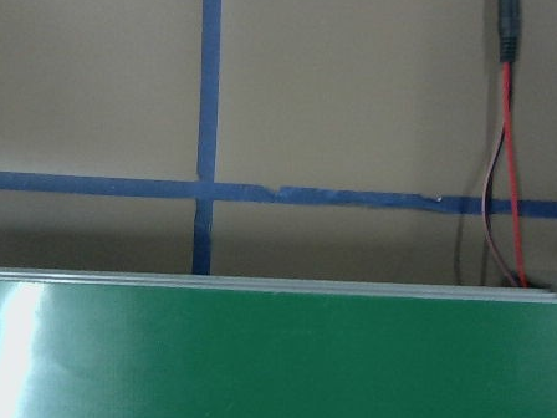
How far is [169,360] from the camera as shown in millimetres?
260

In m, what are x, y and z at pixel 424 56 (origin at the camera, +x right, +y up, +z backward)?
(0.080, 0.083, -0.319)

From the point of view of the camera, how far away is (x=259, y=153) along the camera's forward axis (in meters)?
0.32

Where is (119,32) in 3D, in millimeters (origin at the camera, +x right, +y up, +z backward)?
(-86, 96, -319)

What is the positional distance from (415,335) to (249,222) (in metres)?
0.11

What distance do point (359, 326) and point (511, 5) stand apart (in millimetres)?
191

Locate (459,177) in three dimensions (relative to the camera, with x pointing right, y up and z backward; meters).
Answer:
(0.101, 0.018, -0.323)

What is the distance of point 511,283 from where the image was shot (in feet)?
1.07

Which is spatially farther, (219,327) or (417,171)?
(417,171)

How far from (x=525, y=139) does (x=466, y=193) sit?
0.141ft

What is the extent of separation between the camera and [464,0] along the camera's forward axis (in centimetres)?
31.7

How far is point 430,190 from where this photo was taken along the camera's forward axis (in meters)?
0.32

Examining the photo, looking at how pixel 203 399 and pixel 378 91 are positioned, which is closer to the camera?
pixel 203 399

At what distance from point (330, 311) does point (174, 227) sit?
0.366ft

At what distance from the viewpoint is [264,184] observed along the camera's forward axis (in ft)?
1.06

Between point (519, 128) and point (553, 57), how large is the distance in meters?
0.04

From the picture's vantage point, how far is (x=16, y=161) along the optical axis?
1.060ft

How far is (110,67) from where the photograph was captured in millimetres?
320

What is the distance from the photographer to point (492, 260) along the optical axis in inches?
12.81

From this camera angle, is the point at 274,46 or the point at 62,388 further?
the point at 274,46

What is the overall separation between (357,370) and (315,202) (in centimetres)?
10.1
